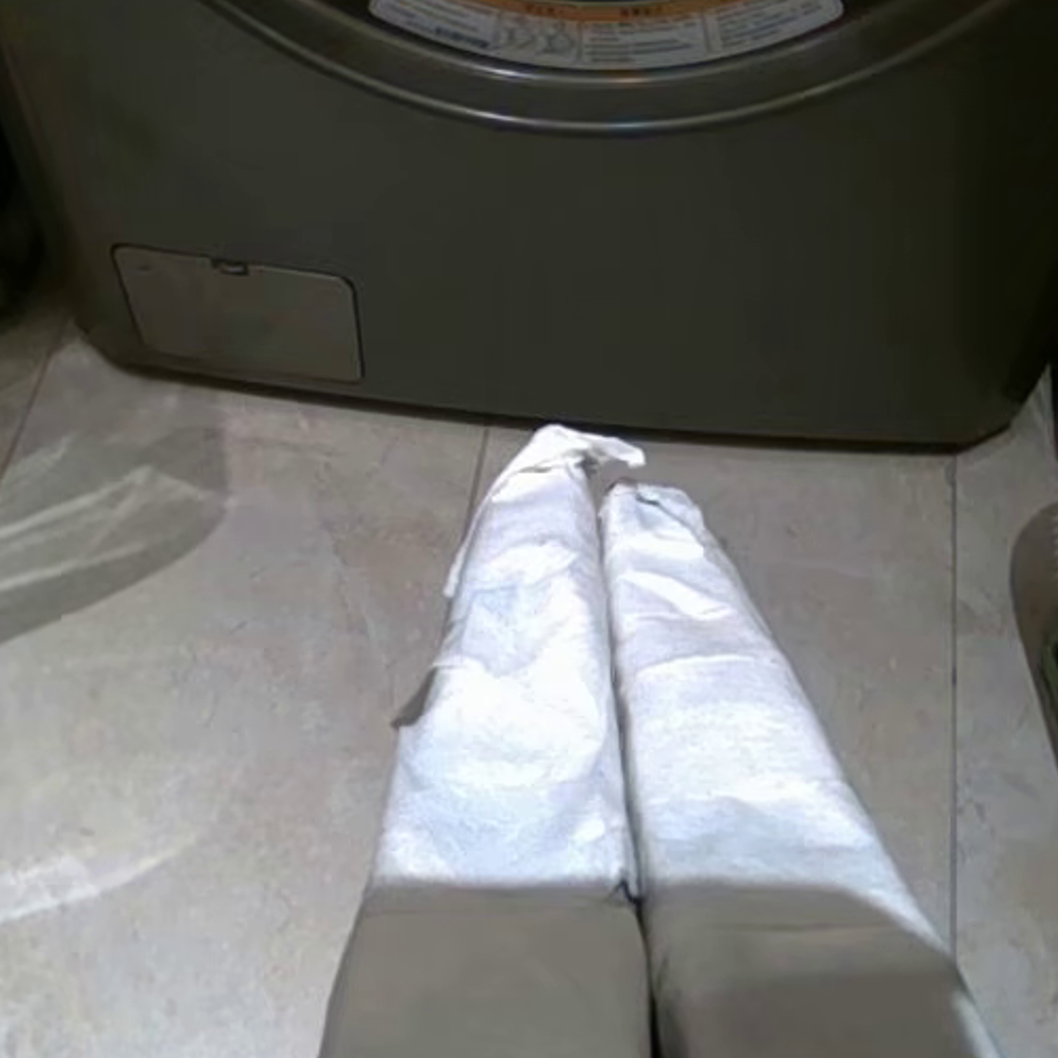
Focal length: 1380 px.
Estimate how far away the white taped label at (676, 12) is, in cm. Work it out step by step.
True span ≈ 23.9 cm
Edges: (372, 14), (843, 12)
Apparent span = sqrt((843 - 372)^2 + (14 - 12)^2) = 471 px
Distance = focal length * true span / apparent span = 1380 * 23.9 / 471 = 70.0 cm
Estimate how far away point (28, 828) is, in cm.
82.9
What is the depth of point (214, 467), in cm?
96.0
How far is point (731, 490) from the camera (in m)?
0.953
